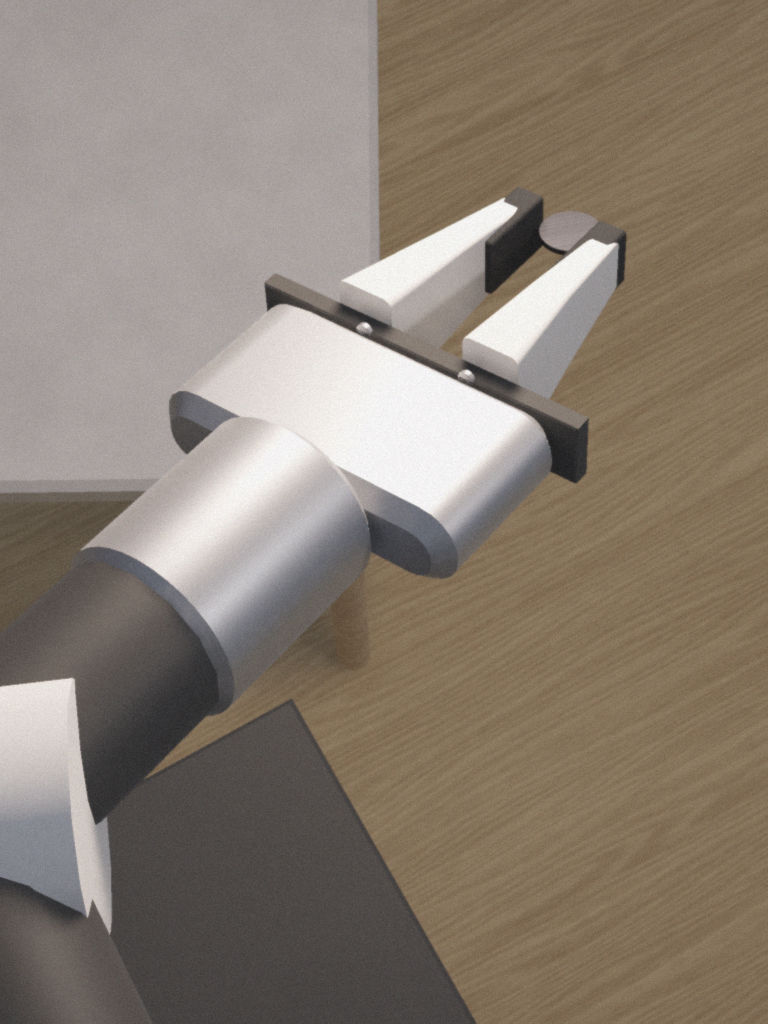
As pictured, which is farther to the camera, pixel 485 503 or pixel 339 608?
pixel 339 608

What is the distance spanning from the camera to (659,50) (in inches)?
78.11

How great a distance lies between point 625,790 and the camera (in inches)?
68.89

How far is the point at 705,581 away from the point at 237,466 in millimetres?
1322

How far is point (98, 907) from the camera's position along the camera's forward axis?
18.93 inches

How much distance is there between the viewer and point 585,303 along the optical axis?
1.965 feet

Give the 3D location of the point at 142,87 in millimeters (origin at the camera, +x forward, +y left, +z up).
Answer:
(1451, 164, 288)

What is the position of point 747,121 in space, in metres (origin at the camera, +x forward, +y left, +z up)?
(1.957, -0.333, 0.357)

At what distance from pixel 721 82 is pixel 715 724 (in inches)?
23.93

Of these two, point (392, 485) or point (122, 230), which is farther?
point (122, 230)

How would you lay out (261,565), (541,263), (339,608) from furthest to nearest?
1. (541,263)
2. (339,608)
3. (261,565)

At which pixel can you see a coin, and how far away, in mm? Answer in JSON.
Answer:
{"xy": [564, 230], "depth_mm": 624}

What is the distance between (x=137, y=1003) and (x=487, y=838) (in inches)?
51.17

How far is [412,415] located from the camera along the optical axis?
1.823 feet

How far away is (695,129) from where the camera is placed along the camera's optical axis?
1.96 meters

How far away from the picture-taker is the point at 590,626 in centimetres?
179.7

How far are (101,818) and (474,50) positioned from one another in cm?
158.2

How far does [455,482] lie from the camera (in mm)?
539
